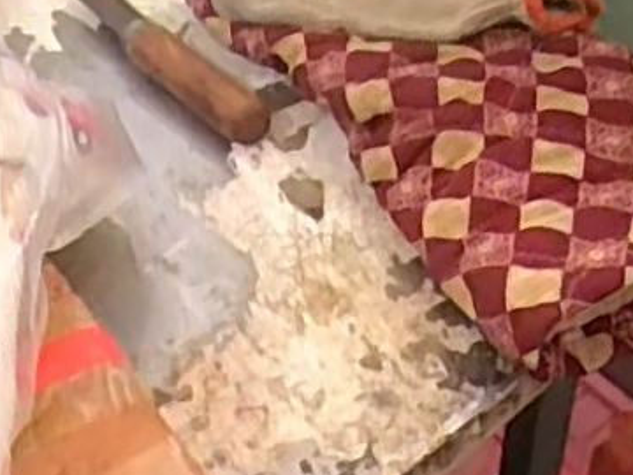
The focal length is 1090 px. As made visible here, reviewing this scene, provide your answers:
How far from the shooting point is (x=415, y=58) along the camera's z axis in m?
0.50

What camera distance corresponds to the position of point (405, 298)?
45.7 cm

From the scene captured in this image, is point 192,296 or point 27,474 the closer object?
point 27,474

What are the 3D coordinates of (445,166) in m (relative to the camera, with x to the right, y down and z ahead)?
(0.055, -0.030, 0.458)

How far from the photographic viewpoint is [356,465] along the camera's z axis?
399mm

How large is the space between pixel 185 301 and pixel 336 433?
0.315 ft

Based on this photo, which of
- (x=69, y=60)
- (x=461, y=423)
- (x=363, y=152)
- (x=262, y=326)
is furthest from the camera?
(x=69, y=60)

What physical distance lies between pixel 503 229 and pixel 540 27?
132 millimetres

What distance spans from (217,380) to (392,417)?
0.07 m

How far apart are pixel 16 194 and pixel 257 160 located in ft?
0.58

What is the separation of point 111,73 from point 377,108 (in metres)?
0.17

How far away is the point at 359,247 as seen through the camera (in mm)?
480

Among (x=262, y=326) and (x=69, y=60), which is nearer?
(x=262, y=326)

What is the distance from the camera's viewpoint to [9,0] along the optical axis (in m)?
0.64

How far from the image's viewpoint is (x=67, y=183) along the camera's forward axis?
424 mm

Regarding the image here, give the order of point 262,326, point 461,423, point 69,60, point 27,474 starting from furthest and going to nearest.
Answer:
point 69,60
point 262,326
point 461,423
point 27,474

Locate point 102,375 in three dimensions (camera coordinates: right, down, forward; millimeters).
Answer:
(-71, 46, 372)

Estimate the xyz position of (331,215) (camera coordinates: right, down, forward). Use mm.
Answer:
(7, -10, 497)

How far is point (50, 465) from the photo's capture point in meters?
0.35

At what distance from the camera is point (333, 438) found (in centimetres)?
41.0

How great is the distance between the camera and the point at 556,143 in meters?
0.45

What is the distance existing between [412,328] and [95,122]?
0.15 m

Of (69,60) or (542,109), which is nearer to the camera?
(542,109)
